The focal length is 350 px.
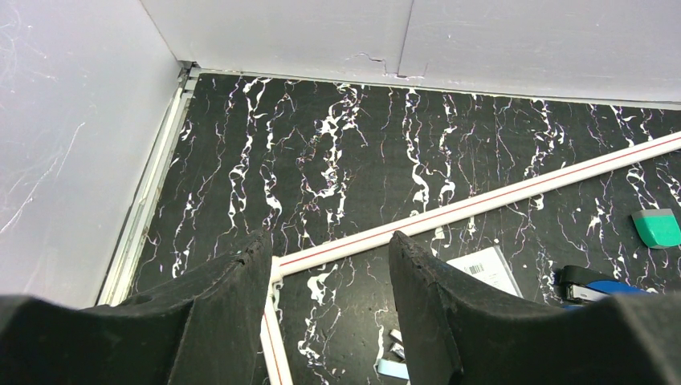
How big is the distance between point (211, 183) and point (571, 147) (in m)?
0.564

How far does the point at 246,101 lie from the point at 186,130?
10.9cm

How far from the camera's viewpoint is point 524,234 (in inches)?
19.21

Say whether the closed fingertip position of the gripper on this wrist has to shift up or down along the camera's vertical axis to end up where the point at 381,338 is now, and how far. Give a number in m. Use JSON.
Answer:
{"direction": "down", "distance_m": 0.165}

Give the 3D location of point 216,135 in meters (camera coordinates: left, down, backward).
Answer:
(0.191, -0.098, -0.562)

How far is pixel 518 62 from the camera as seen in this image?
1.767ft

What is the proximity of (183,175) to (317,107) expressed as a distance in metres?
0.240

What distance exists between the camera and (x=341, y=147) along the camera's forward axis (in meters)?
0.548

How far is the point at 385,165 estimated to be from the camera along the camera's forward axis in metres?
0.535

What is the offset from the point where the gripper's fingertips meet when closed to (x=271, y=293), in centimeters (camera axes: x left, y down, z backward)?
(8.0, 11.0, -30.3)

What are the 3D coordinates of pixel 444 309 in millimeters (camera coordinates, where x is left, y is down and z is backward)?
(-24, 24, -75)

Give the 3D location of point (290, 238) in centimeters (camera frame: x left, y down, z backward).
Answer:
(6.2, 6.0, -49.4)

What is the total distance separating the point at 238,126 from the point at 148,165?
164 mm

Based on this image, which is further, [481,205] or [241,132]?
[241,132]

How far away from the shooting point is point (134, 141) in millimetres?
554

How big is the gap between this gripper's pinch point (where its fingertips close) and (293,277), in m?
0.340

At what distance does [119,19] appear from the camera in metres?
0.483

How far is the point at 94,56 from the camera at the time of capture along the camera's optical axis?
447 millimetres

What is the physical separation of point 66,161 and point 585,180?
28.29 inches

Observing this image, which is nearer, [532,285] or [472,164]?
[532,285]

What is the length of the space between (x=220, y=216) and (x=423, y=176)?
1.012 ft

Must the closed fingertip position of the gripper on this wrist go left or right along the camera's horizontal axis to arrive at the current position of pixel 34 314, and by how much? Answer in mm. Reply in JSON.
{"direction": "left", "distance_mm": 28}

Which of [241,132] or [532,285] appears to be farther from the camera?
[241,132]

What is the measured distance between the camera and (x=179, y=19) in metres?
0.543

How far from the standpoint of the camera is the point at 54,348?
0.124ft
